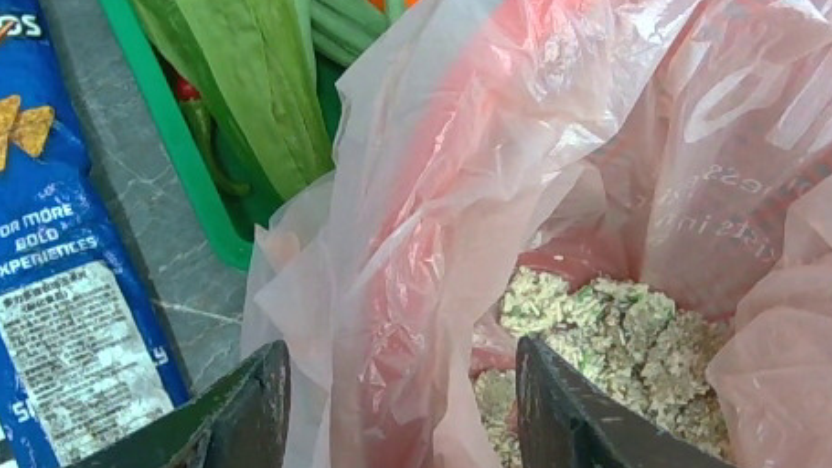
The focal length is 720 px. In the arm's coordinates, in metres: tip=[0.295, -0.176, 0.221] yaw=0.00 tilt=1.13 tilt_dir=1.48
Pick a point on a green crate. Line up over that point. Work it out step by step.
Green crate: at (227, 244)
Where the gripper would land: (400, 362)
Error right in the picture ≈ -0.047 m
Error up in the picture ≈ 0.066 m
Picture right, in the arm's axes = (cos(yaw), sin(yaw)) = (cos(0.00), sin(0.00)) = (1.000, 0.000)
Picture up, in the arm's axes = (-sin(yaw), cos(yaw)) = (0.000, 1.000)
Move = error right · picture right + error up · picture up = -0.047 · (1.000, 0.000) + 0.066 · (0.000, 1.000) = (-0.047, 0.066) m
Goal = tip + move = (0.295, -0.176) + (-0.047, 0.066) = (0.248, -0.110) m
Length of the move = √((-0.047)² + 0.066²) = 0.081 m
Lined up already (within 0.02 m)? 0.081 ≥ 0.02, so no
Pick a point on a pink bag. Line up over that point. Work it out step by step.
Pink bag: at (712, 92)
Where the gripper would land: (400, 362)
Error right in the picture ≈ 0.106 m
Error up in the picture ≈ 0.090 m
Picture right, in the arm's axes = (cos(yaw), sin(yaw)) = (cos(0.00), sin(0.00)) = (1.000, 0.000)
Picture up, in the arm's axes = (-sin(yaw), cos(yaw)) = (0.000, 1.000)
Move = error right · picture right + error up · picture up = 0.106 · (1.000, 0.000) + 0.090 · (0.000, 1.000) = (0.106, 0.090) m
Goal = tip + move = (0.295, -0.176) + (0.106, 0.090) = (0.401, -0.086) m
Length of the move = √(0.106² + 0.090²) = 0.139 m
Lined up already (within 0.02 m)? 0.139 ≥ 0.02, so no
